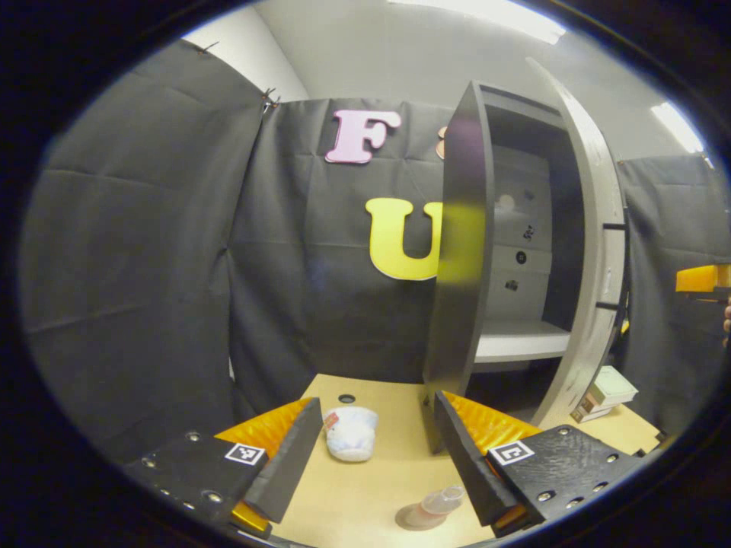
Need to know how much deeper the spot at (427, 318) is than the cabinet at (501, 250). Answer: roughly 8.7 in
Checking: how far is the spot at (509, 160) from my camera right now? Answer: roughly 25.8 in
Does the spot at (339, 450) appear closer to the camera than the spot at (199, 356) in this picture? Answer: yes
Which is the more faraway one, the spot at (368, 119) or the spot at (178, 283)? Answer: the spot at (368, 119)
